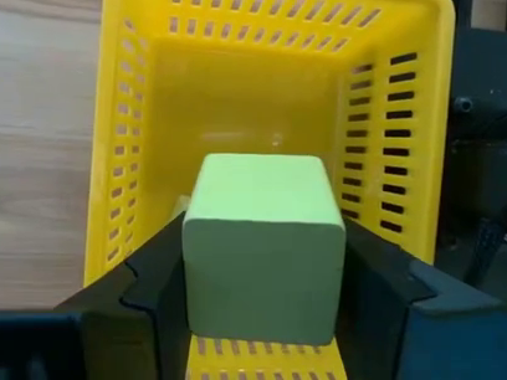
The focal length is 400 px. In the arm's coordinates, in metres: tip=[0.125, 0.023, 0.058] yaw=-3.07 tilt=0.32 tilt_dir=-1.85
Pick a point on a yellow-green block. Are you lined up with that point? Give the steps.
Yellow-green block: at (262, 245)
Going straight down, the gripper lands at: (260, 226)
Error right in the image ≈ -0.007 m
Error up in the image ≈ 0.004 m
Image right, in the arm's axes = (cos(yaw), sin(yaw)) = (cos(-3.07), sin(-3.07)) = (-0.997, -0.072)
Image up, in the arm's axes = (-sin(yaw), cos(yaw)) = (0.072, -0.997)
Move = error right * image right + error up * image up = -0.007 * (-0.997, -0.072) + 0.004 * (0.072, -0.997) = (0.007, -0.003) m
Goal = tip + move = (0.125, 0.023) + (0.007, -0.003) = (0.132, 0.020) m
Distance to move = sqrt(0.007^2 + (-0.003)^2) = 0.008 m
Lined up (within 0.02 m)? 0.008 < 0.02, so yes
